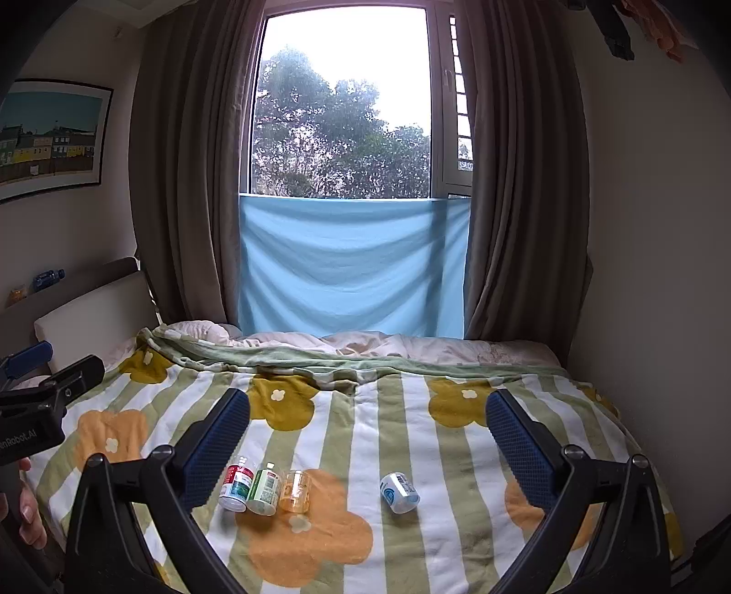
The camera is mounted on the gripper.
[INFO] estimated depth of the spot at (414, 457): 58.9 cm
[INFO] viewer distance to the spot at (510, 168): 80.0 cm
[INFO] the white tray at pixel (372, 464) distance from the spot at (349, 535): no white tray visible
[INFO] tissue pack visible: no
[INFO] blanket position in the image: (411, 548)
